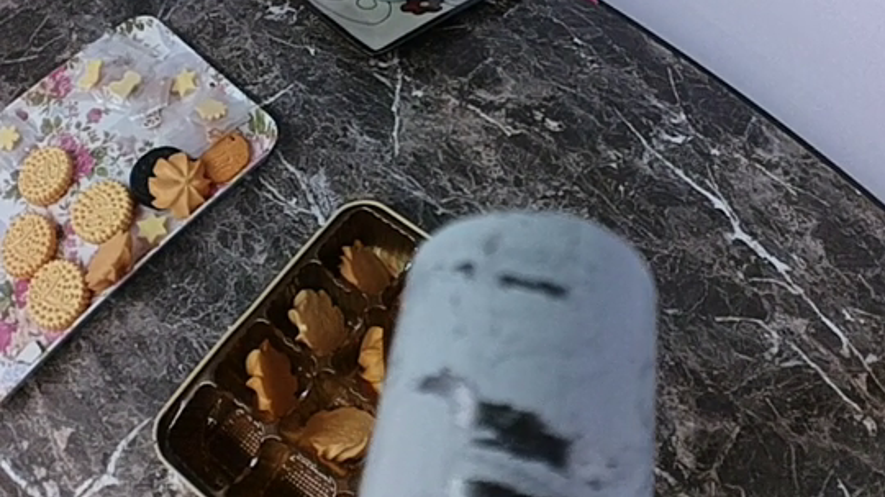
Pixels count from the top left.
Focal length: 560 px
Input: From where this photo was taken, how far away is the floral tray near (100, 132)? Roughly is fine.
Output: 35 centimeters
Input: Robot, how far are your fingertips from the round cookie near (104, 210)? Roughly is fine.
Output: 34 centimeters
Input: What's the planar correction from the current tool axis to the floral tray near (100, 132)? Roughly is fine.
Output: left by 31 centimeters, down by 4 centimeters
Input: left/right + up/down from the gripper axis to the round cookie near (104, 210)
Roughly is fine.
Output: left by 27 centimeters, down by 7 centimeters
